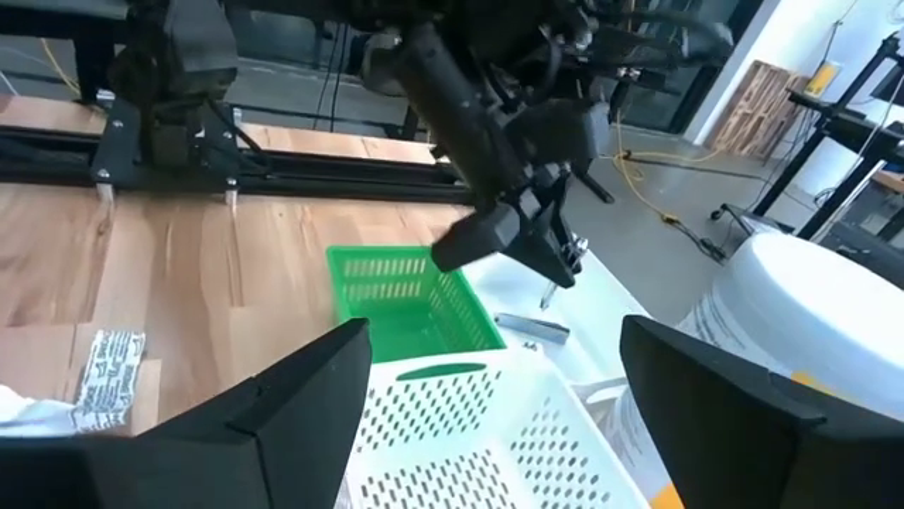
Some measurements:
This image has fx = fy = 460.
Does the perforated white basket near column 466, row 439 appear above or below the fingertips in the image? below
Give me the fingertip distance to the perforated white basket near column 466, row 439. 25.4 cm
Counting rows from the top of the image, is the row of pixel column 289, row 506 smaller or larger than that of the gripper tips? larger
